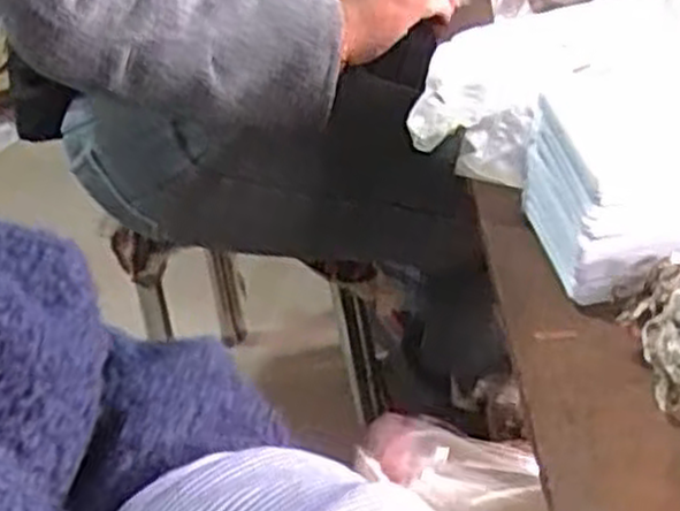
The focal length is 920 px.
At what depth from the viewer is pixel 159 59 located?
70.7cm

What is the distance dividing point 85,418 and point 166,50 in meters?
0.445

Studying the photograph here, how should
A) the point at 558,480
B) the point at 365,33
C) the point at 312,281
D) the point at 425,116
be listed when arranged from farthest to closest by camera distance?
the point at 312,281 > the point at 365,33 > the point at 425,116 > the point at 558,480

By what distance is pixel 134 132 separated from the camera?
941mm

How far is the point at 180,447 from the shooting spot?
1.079 ft

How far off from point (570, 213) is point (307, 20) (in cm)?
36.1

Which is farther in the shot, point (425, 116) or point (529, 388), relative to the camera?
point (425, 116)

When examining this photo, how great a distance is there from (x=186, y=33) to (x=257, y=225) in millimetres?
284

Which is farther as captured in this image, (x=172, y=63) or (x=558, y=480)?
(x=172, y=63)

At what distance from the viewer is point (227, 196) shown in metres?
0.945

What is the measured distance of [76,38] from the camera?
0.702 meters

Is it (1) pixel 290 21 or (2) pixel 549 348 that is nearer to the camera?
(2) pixel 549 348

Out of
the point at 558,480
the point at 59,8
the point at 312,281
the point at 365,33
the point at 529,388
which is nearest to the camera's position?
the point at 558,480

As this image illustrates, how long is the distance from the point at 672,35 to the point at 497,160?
159mm

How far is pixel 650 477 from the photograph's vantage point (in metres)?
0.402

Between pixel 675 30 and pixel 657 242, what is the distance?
0.708 feet

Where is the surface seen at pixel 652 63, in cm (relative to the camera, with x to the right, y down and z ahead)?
(21.7, -13.3, 61.2)

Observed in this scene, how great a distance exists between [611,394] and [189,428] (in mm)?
214

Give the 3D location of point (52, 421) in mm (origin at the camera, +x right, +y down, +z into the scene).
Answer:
(-89, 52, 302)

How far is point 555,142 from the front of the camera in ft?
1.582

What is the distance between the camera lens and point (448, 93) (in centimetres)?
55.6

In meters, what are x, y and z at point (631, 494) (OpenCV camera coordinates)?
(0.129, 0.106, 0.397)

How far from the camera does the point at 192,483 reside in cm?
30.3
